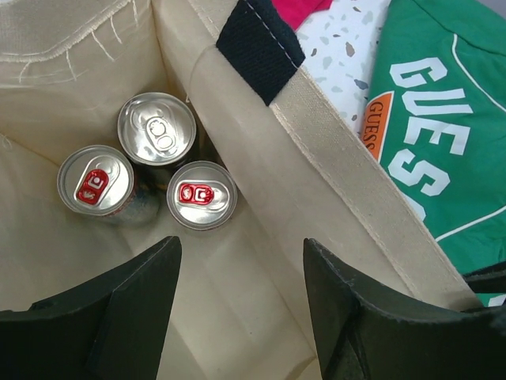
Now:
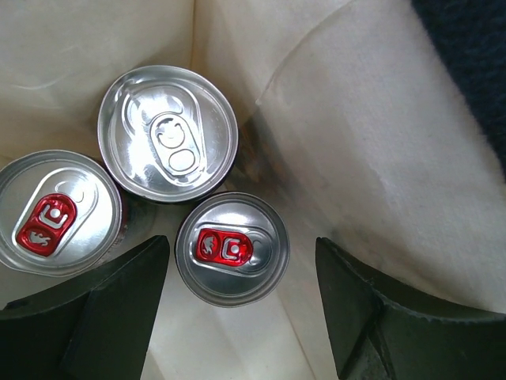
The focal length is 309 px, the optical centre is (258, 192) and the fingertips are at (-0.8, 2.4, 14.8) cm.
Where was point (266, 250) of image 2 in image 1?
[223, 195]
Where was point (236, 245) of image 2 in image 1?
[203, 192]
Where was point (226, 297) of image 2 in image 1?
[200, 225]
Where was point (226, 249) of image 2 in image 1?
[197, 195]
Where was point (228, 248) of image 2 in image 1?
[199, 194]
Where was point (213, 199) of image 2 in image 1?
[186, 166]
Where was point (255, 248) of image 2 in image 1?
[215, 194]
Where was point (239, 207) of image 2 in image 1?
[202, 168]
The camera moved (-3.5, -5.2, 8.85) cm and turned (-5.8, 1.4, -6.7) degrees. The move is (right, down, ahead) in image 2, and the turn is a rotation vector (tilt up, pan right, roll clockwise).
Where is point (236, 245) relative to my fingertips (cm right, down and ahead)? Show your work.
In image 1: (203, 192)
Lens distortion: small
Corrected for the turn = (203, 192) rotated by (5.8, -1.4, 6.7) degrees = (197, 154)
Shift in y = 154 - 245 = -91 px
Pixels from centre = 154 - 192 = -38 px
Depth = (focal length · move down - pixels from centre · move ahead) / shift = (309 · (-5.2) - (-38) · 8.85) / (-91) = (-1606.8 - (-336.3)) / (-91) = -1270.5 / (-91) = 14.0 cm
Right of the camera = (x - centre x) · depth / focal length = (236 - 258) · 14.0 / 309 = -1.0 cm
Down from the camera = (y - centre y) · depth / focal length = (245 - 192) · 14.0 / 309 = 2.4 cm
Offset = (right, down, depth) - fingertips = (-1.0, 2.4, 14.0) - (-0.8, 2.4, 14.8) = (-0.2, 0.0, -0.8) cm
Between the fingers? yes
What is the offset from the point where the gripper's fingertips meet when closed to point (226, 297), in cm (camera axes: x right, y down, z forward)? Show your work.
In image 1: (200, 225)
Lens distortion: small
Corrected for the turn = (200, 225) rotated by (5.8, -1.4, 6.7) degrees = (191, 186)
Shift in y = 186 - 297 = -111 px
Pixels from centre = 186 - 192 = -6 px
Depth = (focal length · move down - pixels from centre · move ahead) / shift = (309 · (-5.2) - (-6) · 8.85) / (-111) = (-1606.8 - (-53.1)) / (-111) = -1553.7 / (-111) = 14.0 cm
Right of the camera = (x - centre x) · depth / focal length = (226 - 258) · 14.0 / 309 = -1.4 cm
Down from the camera = (y - centre y) · depth / focal length = (297 - 192) · 14.0 / 309 = 4.8 cm
Offset = (right, down, depth) - fingertips = (-1.4, 4.8, 14.0) - (-0.8, 2.4, 14.8) = (-0.6, 2.4, -0.8) cm
Between the fingers? maybe
